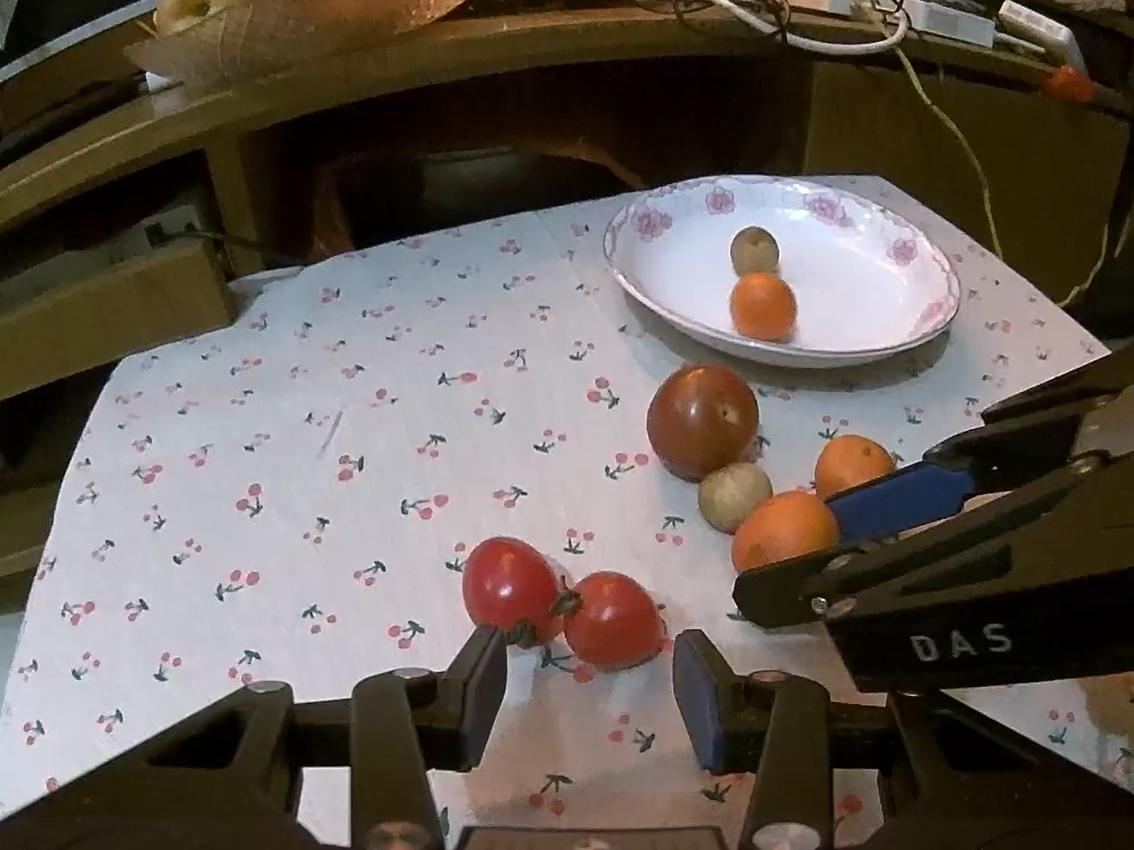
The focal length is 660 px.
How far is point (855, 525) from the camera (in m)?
0.199
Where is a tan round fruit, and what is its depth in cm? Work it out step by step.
Location: (741, 487)
Opposite edges: (705, 518), (759, 467)
Apparent size = √((759 − 705)² + (518 − 467)²) = 74 px
Real size ≈ 2.6 cm
Distance = focal length × real size ÷ apparent size = 660 × 2.6 ÷ 74 = 23.2 cm
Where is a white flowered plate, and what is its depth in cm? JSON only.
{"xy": [874, 287], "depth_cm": 33.0}
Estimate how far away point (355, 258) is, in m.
0.387
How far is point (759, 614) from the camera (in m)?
0.187
